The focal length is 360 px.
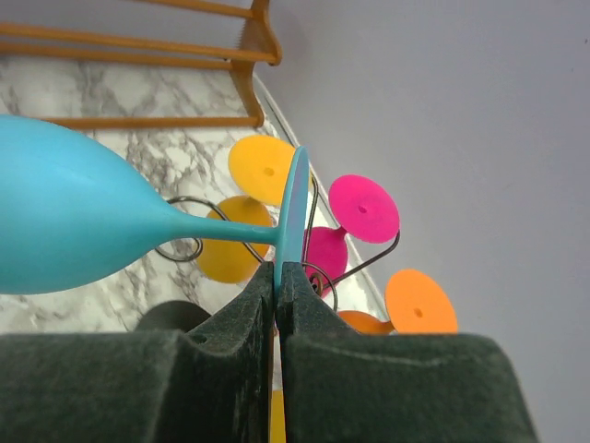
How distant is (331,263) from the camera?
385 mm

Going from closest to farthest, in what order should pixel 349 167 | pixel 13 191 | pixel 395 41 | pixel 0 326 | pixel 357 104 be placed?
pixel 13 191
pixel 0 326
pixel 395 41
pixel 357 104
pixel 349 167

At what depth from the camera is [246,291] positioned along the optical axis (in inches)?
4.27

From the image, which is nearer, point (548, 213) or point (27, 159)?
point (27, 159)

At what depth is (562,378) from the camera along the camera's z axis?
1.689 ft

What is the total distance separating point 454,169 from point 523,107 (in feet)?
0.42

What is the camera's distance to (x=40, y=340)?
0.03 m

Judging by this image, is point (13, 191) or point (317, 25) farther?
point (317, 25)

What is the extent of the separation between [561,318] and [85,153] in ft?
1.97

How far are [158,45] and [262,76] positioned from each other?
0.37 meters

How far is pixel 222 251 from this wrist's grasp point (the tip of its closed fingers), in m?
0.25

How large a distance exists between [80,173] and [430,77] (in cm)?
56.8

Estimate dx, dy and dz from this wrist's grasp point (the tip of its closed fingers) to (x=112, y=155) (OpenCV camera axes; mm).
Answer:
(-73, -47, 7)

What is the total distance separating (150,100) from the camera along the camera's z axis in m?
0.72

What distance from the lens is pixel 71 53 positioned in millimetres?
676

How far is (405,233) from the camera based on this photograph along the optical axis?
0.68 m

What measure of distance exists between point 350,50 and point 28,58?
58.8 cm

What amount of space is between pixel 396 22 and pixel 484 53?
16.6 cm

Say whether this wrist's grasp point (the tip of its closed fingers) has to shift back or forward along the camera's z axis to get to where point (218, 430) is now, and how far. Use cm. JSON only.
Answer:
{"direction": "back", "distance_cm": 10.2}

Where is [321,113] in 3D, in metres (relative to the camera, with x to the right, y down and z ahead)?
(0.053, -0.236, 0.784)

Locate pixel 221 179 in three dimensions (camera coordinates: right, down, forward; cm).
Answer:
(-14.6, -8.5, 70.7)

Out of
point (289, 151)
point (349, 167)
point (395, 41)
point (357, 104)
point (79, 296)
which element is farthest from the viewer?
point (349, 167)

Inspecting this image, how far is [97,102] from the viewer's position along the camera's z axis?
66.4 cm

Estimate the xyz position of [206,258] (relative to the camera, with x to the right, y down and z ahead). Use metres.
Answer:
(-0.102, 0.040, 0.407)

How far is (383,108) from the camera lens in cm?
65.8

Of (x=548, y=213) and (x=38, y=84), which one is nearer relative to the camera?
(x=548, y=213)

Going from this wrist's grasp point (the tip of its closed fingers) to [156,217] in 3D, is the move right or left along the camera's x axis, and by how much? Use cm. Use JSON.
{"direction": "left", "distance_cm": 5.1}
